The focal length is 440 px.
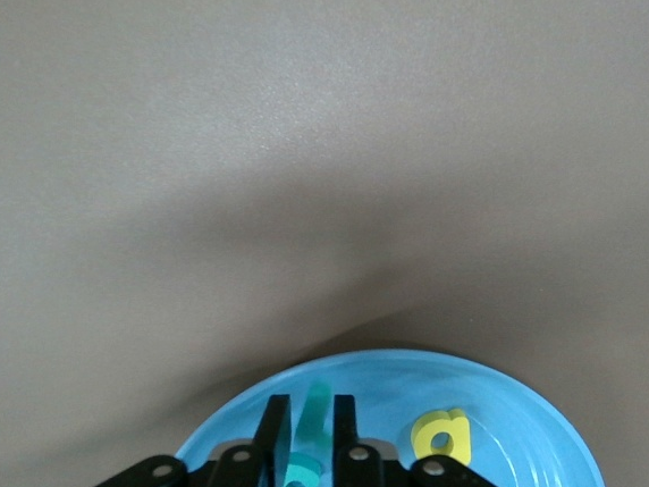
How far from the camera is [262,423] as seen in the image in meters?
0.139

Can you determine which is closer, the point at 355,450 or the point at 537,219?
the point at 355,450

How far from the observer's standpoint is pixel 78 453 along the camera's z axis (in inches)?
7.59

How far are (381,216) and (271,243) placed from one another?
46 mm

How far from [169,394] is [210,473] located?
81 millimetres

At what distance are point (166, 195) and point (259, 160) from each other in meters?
0.039

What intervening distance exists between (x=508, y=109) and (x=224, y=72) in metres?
0.111

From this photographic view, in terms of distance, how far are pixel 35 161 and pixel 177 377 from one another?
0.334 feet

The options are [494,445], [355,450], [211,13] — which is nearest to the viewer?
[355,450]

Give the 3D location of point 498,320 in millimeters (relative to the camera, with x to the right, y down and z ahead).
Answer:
(76, 34, 187)

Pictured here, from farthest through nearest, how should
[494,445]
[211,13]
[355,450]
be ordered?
[494,445], [211,13], [355,450]

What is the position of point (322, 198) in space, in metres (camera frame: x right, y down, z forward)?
(-0.001, -0.018, 0.176)

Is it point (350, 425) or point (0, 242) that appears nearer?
point (350, 425)

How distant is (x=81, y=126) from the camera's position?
0.169 m

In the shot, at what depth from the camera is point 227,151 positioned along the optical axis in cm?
17.2

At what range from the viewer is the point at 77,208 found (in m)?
0.174

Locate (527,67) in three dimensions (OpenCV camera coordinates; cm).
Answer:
(7.9, -6.9, 17.0)

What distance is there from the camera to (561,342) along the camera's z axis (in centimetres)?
19.0

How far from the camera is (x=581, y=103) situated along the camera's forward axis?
173 millimetres

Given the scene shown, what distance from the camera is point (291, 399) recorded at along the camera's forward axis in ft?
0.591

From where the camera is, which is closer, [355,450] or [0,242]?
[355,450]

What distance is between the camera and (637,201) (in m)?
0.180

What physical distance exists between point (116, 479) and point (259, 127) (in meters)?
0.123
